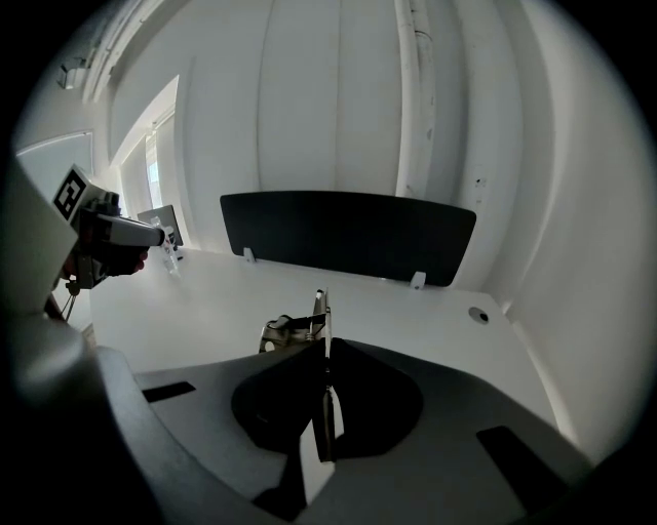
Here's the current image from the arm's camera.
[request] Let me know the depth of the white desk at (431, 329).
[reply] Roughly 12.5 inches.
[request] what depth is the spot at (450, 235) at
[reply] It's roughly 13.8 inches from the lens.
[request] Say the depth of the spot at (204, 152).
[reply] 19.8 inches from the camera.
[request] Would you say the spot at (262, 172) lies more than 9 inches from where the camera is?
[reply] yes
